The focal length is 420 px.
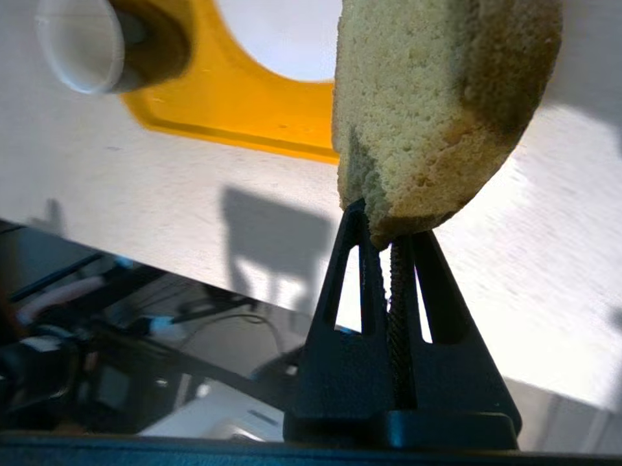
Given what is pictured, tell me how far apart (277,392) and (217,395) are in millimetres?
84

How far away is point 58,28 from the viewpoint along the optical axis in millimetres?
385

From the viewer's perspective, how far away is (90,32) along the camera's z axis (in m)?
0.407

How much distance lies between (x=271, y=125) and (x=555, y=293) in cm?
30.1

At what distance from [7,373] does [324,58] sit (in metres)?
0.546

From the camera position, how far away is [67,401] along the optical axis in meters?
0.641

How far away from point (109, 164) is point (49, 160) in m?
0.109

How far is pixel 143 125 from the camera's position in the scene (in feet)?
1.557

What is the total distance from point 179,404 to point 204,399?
0.074 meters

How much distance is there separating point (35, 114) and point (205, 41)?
11.36 inches

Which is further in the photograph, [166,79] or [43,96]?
[43,96]

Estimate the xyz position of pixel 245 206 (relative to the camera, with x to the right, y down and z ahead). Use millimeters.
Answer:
(-70, -29, 465)

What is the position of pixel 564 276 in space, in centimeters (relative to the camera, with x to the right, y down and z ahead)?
(21.5, 3.7, 34.1)

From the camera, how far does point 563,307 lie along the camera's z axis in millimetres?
350

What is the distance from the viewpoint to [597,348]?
350 mm

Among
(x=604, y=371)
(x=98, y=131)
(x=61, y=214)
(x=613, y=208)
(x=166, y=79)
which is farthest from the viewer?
(x=61, y=214)

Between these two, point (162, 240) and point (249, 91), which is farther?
point (162, 240)

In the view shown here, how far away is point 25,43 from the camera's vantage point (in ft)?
1.714

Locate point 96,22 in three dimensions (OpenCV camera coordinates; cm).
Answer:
(-19.6, -19.4, 40.6)

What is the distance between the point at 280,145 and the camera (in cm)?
40.9

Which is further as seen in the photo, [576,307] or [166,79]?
[166,79]

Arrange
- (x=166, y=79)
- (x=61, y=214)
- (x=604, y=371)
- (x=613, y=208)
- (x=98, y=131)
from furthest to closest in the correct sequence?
1. (x=61, y=214)
2. (x=98, y=131)
3. (x=166, y=79)
4. (x=604, y=371)
5. (x=613, y=208)

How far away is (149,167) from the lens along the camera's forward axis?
1.667 feet
